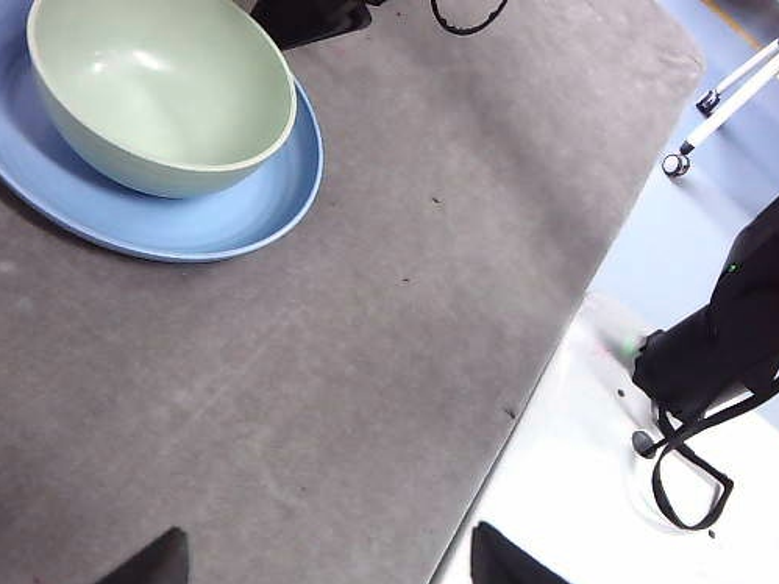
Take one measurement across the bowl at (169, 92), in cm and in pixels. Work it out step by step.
Real span: about 13.0 cm
Edge pixels: (42, 99), (295, 99)
Apparent span = 295 - 42 = 253 px
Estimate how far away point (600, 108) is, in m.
0.64
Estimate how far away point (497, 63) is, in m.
0.60
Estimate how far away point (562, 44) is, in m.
0.66
